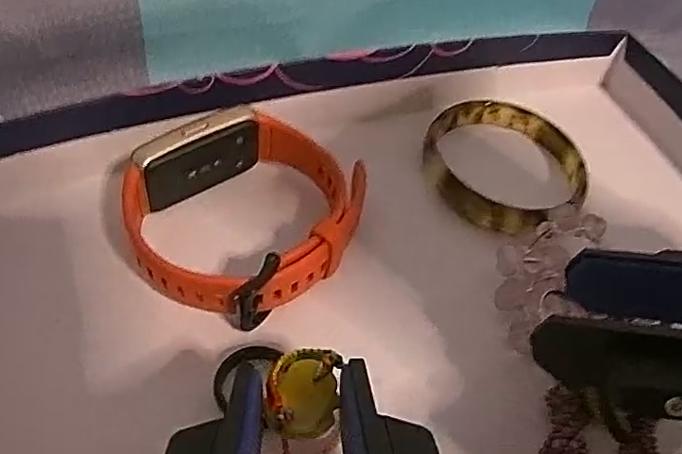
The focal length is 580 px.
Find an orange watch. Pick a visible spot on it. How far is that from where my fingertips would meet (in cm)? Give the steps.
Where the fingertips would meet: pixel (294, 383), depth ~ 13.1 cm
Orange watch: pixel (210, 149), depth ~ 17.4 cm
Forward = object depth - fingertip depth = 17.4 - 13.1 = 4.3 cm
Right of the fingertips ~ -2.6 cm
Down from the fingertips ~ -6.0 cm
Straight-line distance = sqrt(forward**2 + right**2 + down**2) = sqrt(4.3**2 + (-2.6)**2 + (-6.0)**2) = 7.8 cm
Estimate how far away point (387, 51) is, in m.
0.20
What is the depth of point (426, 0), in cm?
25.3
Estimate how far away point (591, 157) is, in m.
0.21
